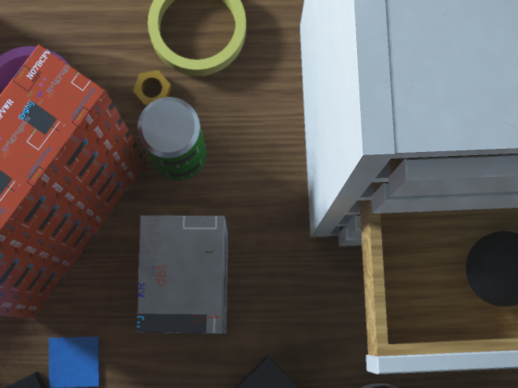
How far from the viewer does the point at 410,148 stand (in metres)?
0.532

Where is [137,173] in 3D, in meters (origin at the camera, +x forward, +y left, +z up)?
(0.975, 0.117, 0.020)

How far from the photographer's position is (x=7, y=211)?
2.238 feet

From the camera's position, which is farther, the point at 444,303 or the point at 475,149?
the point at 444,303

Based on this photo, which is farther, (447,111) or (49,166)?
(49,166)

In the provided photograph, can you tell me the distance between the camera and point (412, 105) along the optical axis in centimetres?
53.5

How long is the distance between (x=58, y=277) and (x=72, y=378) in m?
0.097

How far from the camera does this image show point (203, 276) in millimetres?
821

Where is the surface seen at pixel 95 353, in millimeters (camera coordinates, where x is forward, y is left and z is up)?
(956, 155, -152)

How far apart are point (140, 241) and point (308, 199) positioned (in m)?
0.217

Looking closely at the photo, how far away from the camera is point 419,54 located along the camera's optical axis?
0.539 meters

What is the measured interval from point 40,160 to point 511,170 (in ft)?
1.042

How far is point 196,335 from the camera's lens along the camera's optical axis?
96.3cm

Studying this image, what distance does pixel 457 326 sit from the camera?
775 millimetres

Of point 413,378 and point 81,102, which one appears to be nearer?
point 81,102

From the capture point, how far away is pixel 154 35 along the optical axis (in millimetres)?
979

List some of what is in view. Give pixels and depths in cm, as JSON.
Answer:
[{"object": "nut", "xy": [147, 79], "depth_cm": 98.5}]

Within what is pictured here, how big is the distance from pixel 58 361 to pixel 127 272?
10.6 centimetres
